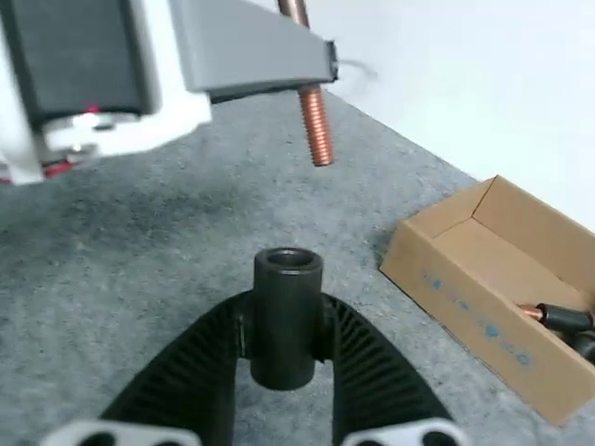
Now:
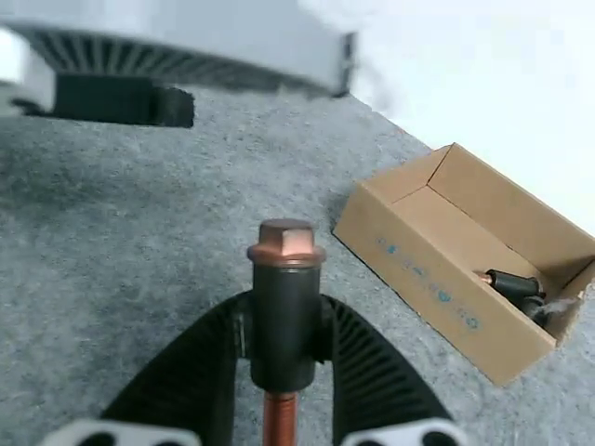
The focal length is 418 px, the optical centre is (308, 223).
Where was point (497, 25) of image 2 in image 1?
[536, 59]
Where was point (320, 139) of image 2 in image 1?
[363, 177]
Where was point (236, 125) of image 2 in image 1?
[285, 168]
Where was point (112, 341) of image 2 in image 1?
hidden
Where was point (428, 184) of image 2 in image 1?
[473, 216]
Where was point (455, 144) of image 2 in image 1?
[498, 176]
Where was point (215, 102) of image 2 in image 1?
[264, 147]
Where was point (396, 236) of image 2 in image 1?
[441, 272]
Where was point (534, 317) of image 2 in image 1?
[586, 353]
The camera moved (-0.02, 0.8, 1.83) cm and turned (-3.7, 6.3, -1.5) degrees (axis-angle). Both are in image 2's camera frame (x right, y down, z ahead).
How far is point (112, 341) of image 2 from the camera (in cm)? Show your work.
Match in image 1: hidden, so can't triangulate
Depth by eye ~ 20.5 cm
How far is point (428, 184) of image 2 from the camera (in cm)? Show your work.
Match in image 1: (473, 216)
Lens distortion: small
Corrected for the turn = (473, 216) rotated by (3.7, -6.3, 1.5) degrees = (423, 193)
Shift in y = 193 - 184 = 9 px, too small to triangulate
Depth by eye ~ 40.8 cm
